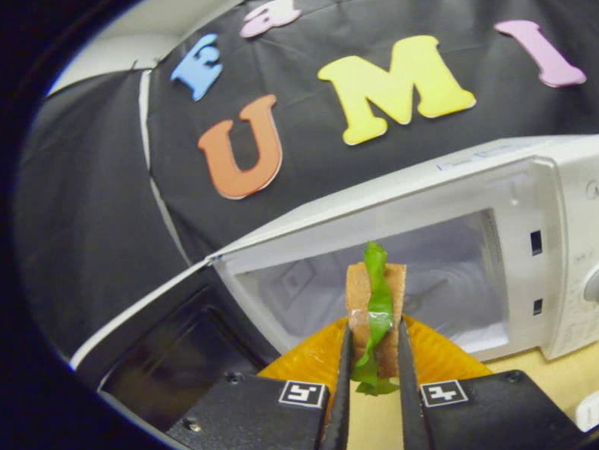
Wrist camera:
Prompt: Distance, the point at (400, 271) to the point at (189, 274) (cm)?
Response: I'd say 22.0 centimetres.

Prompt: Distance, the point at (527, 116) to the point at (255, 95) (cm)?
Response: I'd say 73.7 centimetres.

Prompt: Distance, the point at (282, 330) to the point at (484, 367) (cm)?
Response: I'd say 28.8 centimetres.

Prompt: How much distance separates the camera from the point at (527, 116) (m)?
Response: I'd say 0.311 metres.

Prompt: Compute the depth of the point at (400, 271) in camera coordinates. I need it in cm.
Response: Maybe 13.0 centimetres.

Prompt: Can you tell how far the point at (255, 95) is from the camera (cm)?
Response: 61.6 centimetres, roughly.

